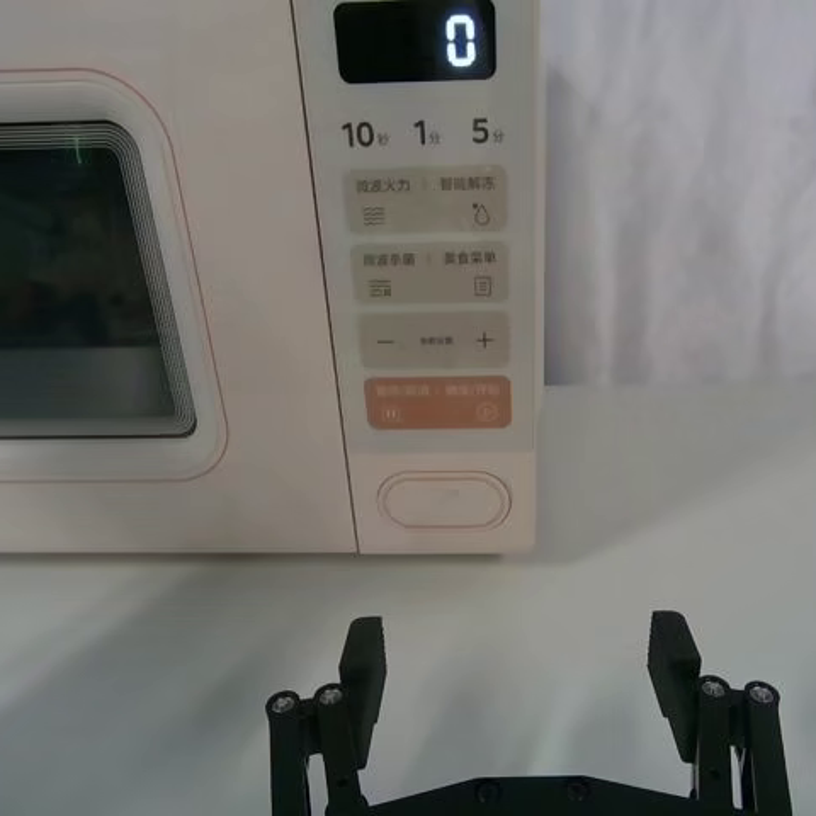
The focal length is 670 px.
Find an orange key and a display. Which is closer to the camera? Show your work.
Orange key: pixel (436, 402), depth ≈ 27.4 cm
Display: pixel (415, 39), depth ≈ 22.0 cm
Compare the depths: 22.0 < 27.4
Closer to the camera: display
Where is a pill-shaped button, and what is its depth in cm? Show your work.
Location: (444, 504)
Edge pixels: (378, 501), (510, 501)
Apparent size = 510 - 378 = 132 px
Physical size ≈ 5.8 cm
Distance = focal length · physical size / apparent size = 670 · 5.8 / 132 = 29.4 cm
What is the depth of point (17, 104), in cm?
23.3
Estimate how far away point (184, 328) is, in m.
0.268
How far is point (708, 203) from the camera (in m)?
0.544
